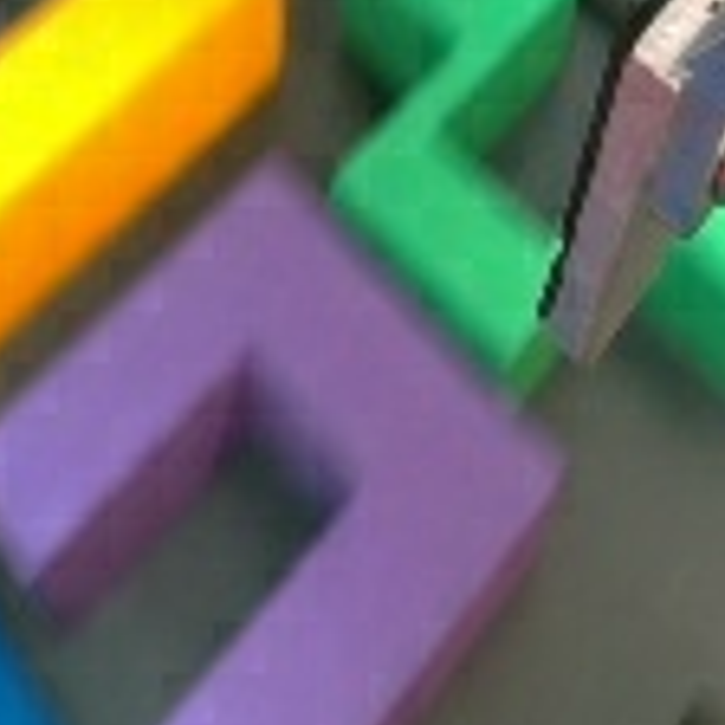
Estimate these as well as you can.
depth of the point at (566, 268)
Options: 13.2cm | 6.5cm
13.2cm
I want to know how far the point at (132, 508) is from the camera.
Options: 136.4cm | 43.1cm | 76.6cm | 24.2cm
24.2cm
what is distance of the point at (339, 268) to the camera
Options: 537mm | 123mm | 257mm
257mm
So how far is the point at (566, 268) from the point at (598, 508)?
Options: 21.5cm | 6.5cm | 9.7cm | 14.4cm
14.4cm
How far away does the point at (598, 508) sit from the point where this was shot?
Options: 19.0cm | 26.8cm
26.8cm
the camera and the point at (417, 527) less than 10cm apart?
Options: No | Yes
No
